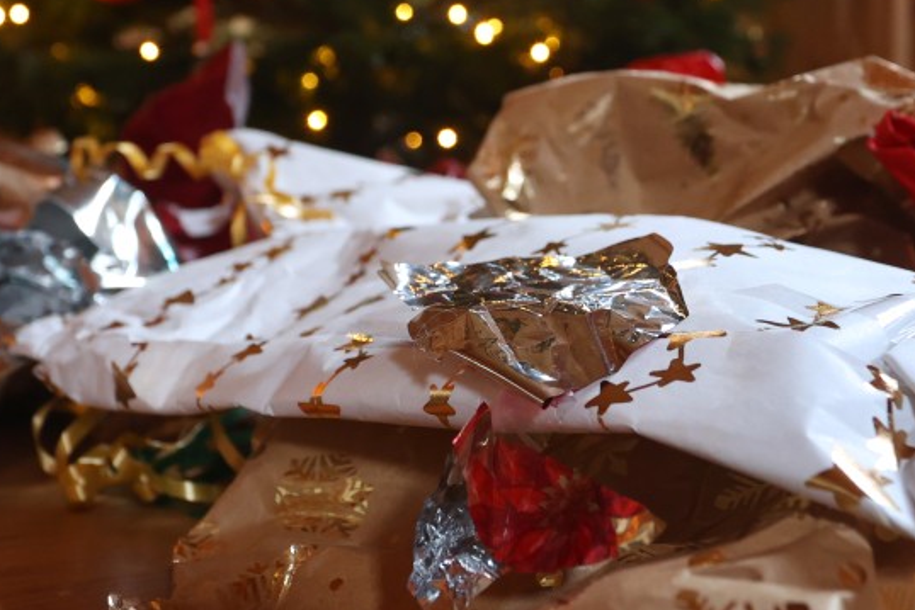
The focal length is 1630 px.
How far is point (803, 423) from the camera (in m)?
0.397
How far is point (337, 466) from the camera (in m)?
0.508
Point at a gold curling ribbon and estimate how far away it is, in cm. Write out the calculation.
Pixel: (206, 169)
Endpoints: (77, 140), (330, 216)
Size in the image = sqrt((330 - 77)**2 + (216 - 140)**2) = 264 px
True size ~ 12.8 cm
Depth = focal length * true size / size in the image = 1630 * 12.8 / 264 = 79.0 cm
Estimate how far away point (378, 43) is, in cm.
136.1
